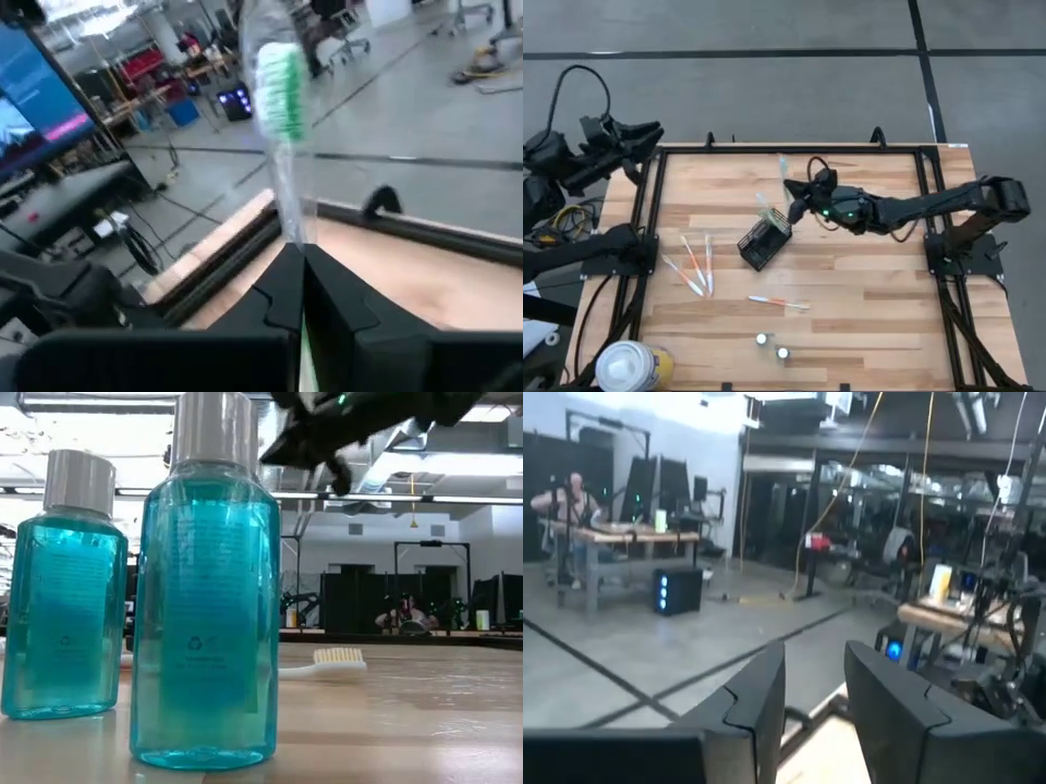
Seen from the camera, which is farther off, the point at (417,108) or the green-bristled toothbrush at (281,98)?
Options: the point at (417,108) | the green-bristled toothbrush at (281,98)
the point at (417,108)
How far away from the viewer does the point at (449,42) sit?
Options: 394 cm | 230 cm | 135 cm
394 cm
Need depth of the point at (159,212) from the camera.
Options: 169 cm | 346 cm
346 cm
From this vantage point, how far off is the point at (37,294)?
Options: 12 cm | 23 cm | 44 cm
44 cm
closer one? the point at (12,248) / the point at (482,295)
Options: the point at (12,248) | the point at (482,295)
the point at (482,295)
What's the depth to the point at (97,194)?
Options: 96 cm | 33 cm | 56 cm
96 cm
